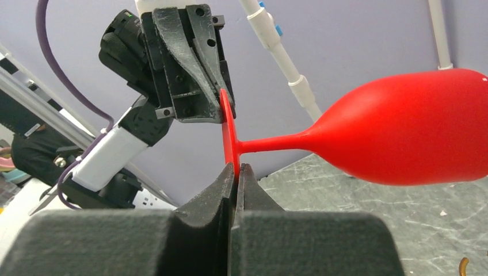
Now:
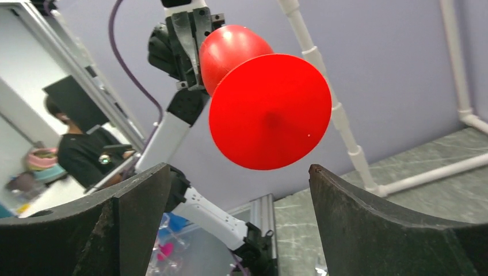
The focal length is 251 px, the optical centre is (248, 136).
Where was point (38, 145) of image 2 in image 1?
[2, 144]
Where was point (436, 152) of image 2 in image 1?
hidden
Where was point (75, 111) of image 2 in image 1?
[3, 112]
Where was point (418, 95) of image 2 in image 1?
[393, 55]
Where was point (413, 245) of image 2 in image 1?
on the gripper
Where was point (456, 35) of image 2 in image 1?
out of view
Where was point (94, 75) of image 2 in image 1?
[13, 69]
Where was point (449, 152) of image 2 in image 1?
hidden
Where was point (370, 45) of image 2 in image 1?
[336, 1]
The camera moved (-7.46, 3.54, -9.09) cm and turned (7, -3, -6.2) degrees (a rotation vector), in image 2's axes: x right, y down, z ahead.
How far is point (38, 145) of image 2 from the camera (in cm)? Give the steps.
Same point in image 1: (2, 144)
Lens distortion: small
Without the rotation = (2, 144) rotated by (-7, 3, 6.2) degrees = (24, 149)
Disparity in x = 24 - 38 = -14 px
Pixels from centre = 24 - 248 = -224 px
Depth = (focal length * move right - pixels from centre * move ahead) / disparity = (251 * (-7.46) - (-224) * (-9.09)) / (-14) = (-1872.46 - 2036.16) / (-14) = -3908.62 / (-14) = 279.2 cm
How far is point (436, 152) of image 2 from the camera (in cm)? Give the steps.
Same point in image 1: hidden, so can't triangulate
Depth by eye: about 75.5 cm
